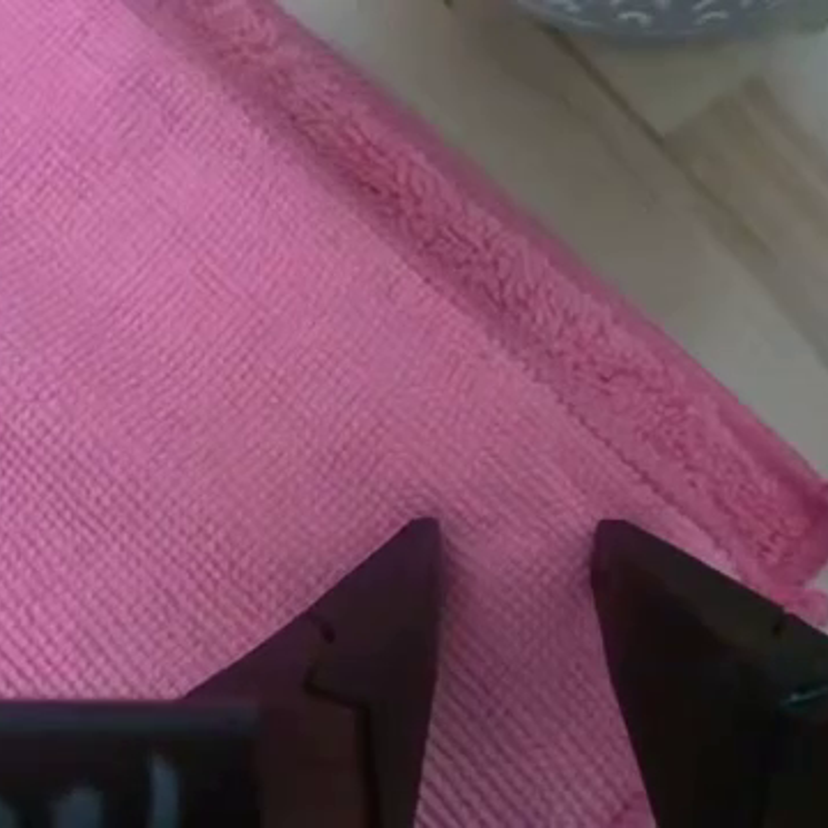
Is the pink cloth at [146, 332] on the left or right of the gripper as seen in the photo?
left
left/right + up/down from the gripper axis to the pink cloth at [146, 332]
5.8 centimeters left / 2.7 centimeters up
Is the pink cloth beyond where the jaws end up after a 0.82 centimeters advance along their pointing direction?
yes
